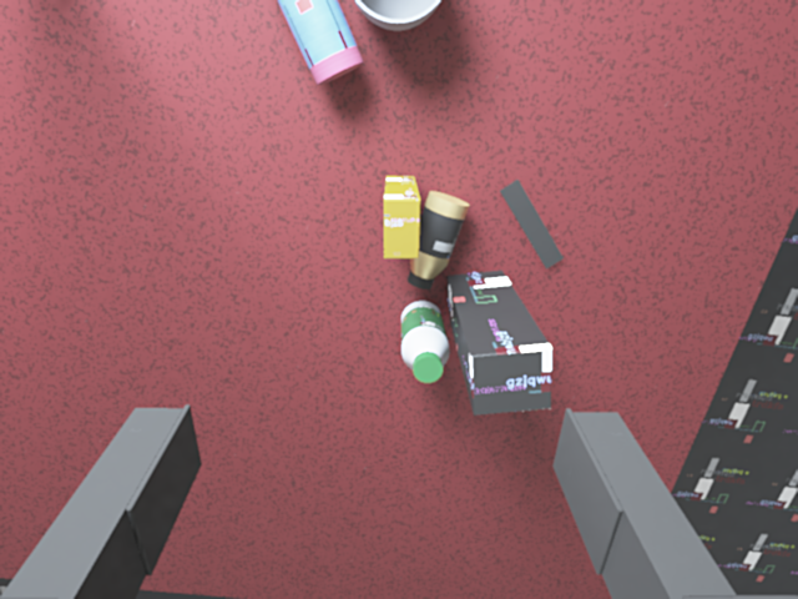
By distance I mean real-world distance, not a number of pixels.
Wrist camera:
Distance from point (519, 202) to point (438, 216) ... 0.103 meters
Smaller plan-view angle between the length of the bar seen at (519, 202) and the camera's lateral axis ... 56 degrees
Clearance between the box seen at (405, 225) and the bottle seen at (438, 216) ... 0.004 meters
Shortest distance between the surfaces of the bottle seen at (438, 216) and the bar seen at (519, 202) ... 0.041 meters
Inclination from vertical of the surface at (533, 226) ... 90 degrees
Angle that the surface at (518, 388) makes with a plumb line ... 90 degrees
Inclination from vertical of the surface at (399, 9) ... 90 degrees
